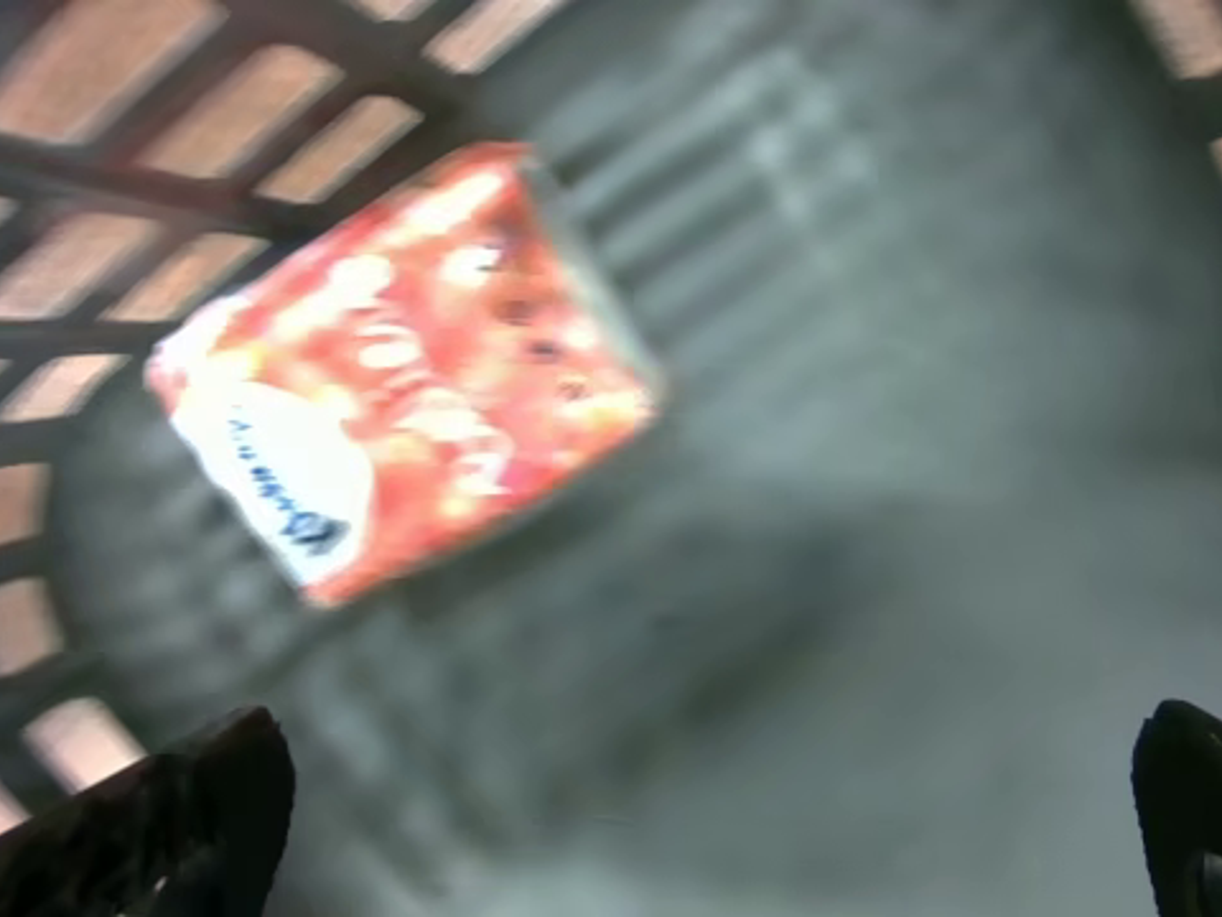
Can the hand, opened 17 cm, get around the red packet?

Yes.

